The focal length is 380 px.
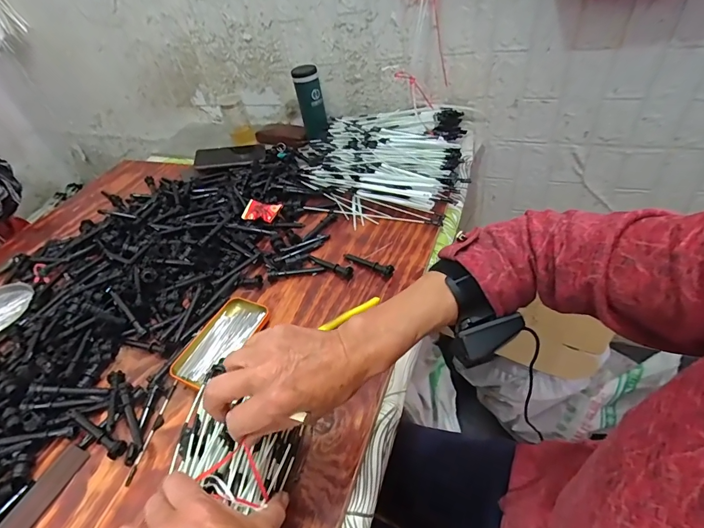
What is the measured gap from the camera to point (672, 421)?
0.218 metres

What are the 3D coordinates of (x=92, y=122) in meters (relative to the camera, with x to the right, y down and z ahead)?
(-1.029, -0.560, 1.522)

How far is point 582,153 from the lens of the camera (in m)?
0.962

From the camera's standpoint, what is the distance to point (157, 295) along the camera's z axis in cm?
63.4

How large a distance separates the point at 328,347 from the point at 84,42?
1.512 metres

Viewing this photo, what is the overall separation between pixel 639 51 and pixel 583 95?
0.126 metres

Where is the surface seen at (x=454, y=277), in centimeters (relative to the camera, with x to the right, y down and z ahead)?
(9.5, 1.3, 35.7)

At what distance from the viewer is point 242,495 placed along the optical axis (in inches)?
13.07

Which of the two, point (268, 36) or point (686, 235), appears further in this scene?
point (268, 36)

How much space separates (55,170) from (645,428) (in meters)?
2.318

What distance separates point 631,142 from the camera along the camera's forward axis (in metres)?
0.915

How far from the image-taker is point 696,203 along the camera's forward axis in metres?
0.964

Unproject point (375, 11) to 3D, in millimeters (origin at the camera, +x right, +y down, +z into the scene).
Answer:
(56, -598, 909)

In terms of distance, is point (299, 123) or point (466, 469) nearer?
point (466, 469)

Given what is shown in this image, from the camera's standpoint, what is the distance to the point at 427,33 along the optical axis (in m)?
0.884

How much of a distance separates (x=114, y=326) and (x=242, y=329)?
20.2cm

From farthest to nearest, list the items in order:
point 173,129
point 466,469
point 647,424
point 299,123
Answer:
point 173,129
point 299,123
point 466,469
point 647,424

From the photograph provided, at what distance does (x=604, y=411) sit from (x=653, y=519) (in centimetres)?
98.3

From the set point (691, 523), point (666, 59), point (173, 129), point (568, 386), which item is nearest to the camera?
point (691, 523)

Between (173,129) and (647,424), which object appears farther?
(173,129)

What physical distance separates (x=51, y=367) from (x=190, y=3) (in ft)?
3.273

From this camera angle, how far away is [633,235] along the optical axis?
0.948ft

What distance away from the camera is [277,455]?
15.00 inches
